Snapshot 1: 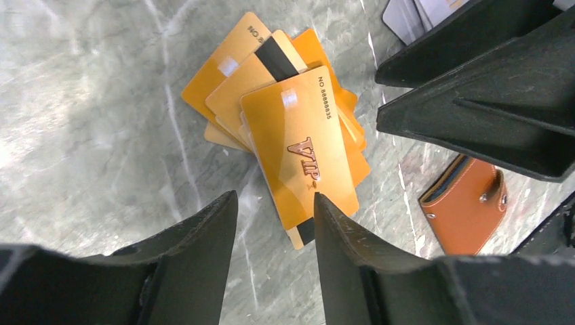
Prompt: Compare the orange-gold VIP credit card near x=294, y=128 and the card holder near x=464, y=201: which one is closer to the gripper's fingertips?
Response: the orange-gold VIP credit card

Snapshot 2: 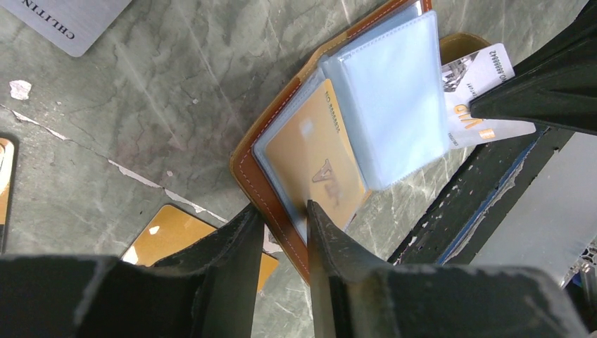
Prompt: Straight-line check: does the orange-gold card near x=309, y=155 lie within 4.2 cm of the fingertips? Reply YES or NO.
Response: YES

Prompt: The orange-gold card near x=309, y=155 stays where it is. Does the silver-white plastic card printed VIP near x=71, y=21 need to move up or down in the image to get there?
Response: down

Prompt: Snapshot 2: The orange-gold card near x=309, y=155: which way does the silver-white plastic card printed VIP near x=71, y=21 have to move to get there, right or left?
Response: right

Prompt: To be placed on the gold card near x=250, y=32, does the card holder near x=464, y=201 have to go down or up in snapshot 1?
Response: up

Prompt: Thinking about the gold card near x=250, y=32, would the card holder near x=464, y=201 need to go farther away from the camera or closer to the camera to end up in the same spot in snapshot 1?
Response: closer

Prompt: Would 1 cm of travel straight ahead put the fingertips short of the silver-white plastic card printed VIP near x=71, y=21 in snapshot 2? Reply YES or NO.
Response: YES

